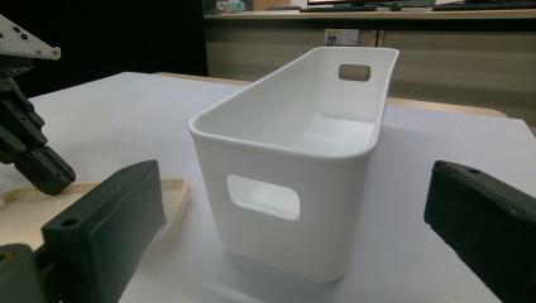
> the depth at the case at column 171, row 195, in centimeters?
25.1 centimeters, roughly.
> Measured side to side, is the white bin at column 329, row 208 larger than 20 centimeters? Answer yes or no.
no
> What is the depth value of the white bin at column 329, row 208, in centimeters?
I'd estimate 12.9 centimeters.
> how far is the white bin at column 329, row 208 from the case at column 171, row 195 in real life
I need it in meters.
Roughly 0.169 meters.
